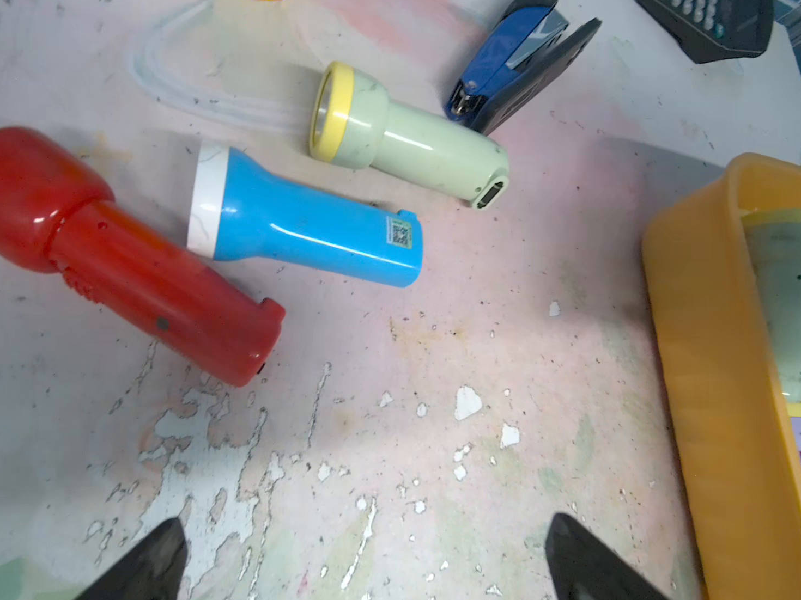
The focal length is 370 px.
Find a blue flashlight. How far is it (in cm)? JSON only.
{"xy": [255, 215], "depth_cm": 15.9}
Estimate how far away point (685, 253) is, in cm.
26.0
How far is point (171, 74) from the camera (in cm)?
19.6
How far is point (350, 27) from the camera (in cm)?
24.4
